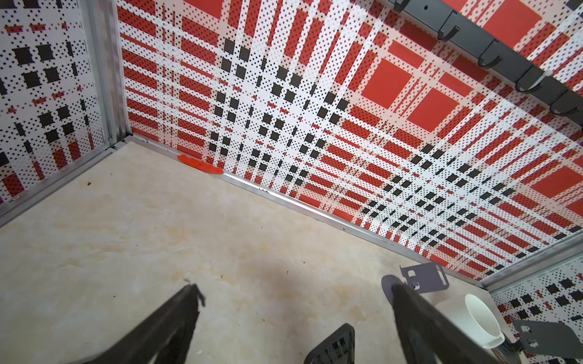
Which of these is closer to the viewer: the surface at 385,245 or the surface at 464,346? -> surface at 464,346
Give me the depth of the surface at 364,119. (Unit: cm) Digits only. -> 45.8
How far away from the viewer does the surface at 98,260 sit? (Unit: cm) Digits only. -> 31.3
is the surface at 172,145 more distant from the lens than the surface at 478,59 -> yes
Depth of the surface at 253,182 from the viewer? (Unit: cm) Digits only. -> 60.0
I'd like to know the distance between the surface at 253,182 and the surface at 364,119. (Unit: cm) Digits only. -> 33.8
